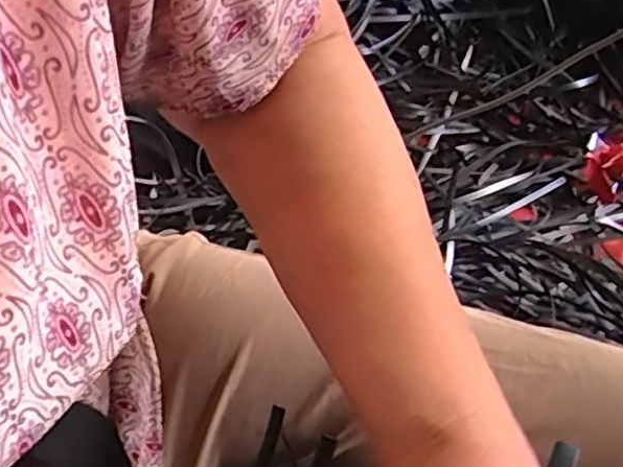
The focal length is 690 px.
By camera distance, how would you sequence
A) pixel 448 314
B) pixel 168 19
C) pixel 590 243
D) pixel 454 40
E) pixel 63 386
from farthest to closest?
pixel 454 40
pixel 590 243
pixel 168 19
pixel 448 314
pixel 63 386

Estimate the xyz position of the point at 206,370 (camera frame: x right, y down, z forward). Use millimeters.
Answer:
(-52, 69, 351)

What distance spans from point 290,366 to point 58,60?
202 millimetres

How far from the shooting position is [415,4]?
1.068 m

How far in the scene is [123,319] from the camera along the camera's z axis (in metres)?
0.227

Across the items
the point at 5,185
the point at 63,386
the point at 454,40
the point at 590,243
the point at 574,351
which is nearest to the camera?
the point at 5,185

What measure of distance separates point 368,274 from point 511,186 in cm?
78.6

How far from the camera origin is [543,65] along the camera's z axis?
1.042 metres

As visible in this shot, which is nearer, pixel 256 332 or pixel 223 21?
pixel 223 21

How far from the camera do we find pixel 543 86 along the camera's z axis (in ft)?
3.327

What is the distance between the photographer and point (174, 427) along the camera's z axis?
342 millimetres

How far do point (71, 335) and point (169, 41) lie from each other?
120mm

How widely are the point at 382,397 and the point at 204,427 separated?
155 mm

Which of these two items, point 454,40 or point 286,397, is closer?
point 286,397

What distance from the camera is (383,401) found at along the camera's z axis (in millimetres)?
213

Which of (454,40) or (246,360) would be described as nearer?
(246,360)

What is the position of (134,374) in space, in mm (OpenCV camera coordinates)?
(-80, 64, 318)

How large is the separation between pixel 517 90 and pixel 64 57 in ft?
3.102

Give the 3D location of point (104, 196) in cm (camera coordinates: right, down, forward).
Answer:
(-5.9, -1.0, 20.4)

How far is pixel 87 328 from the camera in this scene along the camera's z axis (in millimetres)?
214

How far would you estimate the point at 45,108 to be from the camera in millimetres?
187

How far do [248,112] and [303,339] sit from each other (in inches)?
4.74

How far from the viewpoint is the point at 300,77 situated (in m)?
0.287
